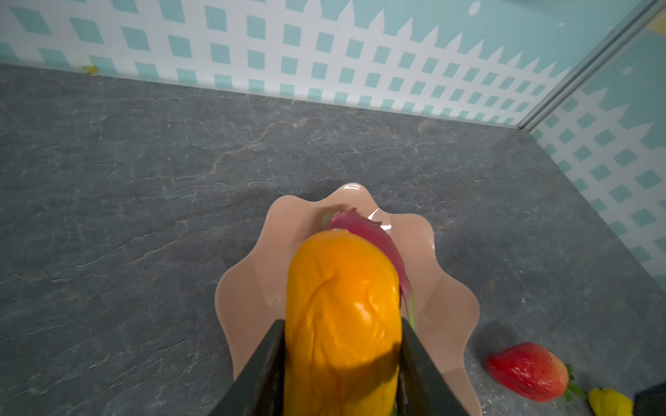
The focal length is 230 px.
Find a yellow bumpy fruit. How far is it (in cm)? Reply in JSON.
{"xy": [343, 325], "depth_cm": 7.1}
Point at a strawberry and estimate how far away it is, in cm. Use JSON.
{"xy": [526, 369], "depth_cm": 24.7}
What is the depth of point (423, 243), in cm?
28.9
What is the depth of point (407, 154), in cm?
46.9
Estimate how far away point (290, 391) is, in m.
0.073
